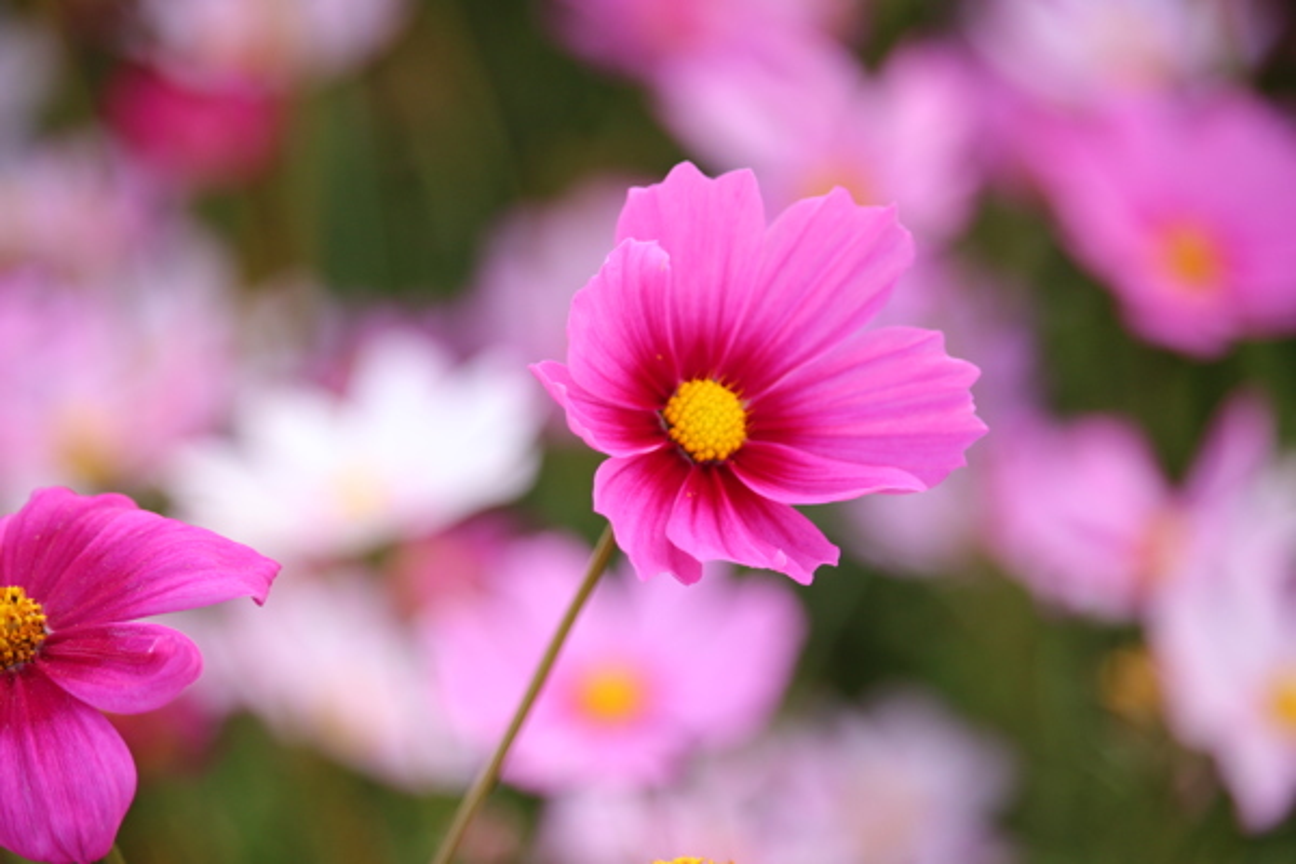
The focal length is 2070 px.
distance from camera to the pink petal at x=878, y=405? 31 cm
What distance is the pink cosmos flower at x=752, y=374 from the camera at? 32 cm
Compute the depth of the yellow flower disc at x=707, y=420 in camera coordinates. 31 cm
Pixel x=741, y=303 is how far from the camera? 31 cm
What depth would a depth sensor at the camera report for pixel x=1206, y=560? 47 cm
